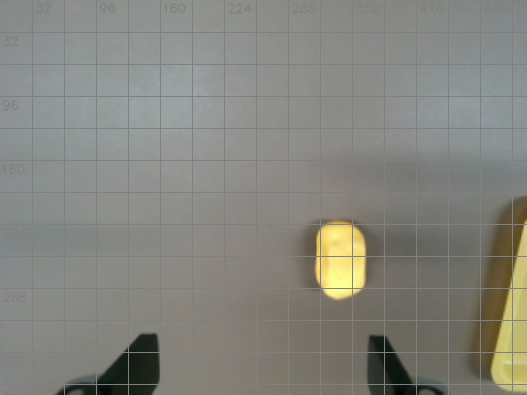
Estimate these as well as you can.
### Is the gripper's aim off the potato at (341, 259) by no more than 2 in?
no

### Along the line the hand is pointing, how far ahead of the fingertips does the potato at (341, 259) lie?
8.7 in in the pointing direction.

